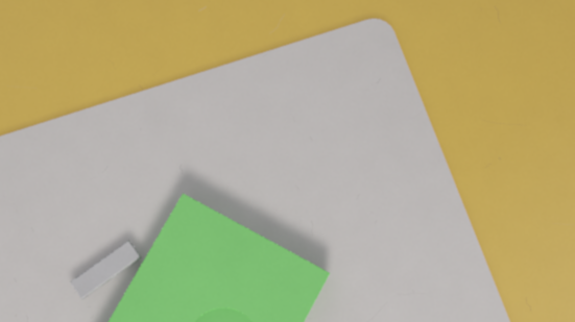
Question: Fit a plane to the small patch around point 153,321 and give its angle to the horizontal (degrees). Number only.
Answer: 0

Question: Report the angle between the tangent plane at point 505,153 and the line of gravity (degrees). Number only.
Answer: 90

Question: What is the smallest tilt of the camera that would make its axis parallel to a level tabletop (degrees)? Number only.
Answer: 74

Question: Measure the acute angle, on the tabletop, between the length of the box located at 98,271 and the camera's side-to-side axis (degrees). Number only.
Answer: 37

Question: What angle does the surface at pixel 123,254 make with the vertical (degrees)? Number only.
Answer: 90

